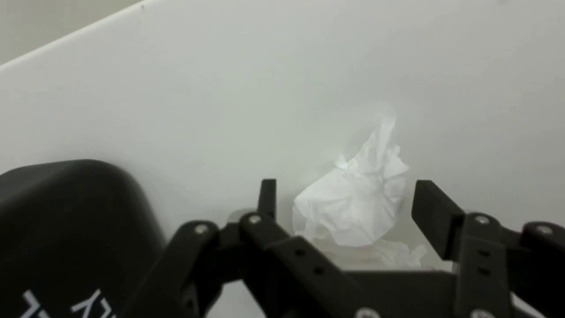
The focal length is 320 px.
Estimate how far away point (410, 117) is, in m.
0.183
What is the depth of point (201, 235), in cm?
10.9
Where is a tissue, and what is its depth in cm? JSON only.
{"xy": [346, 208], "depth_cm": 19.0}
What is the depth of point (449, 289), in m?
0.088
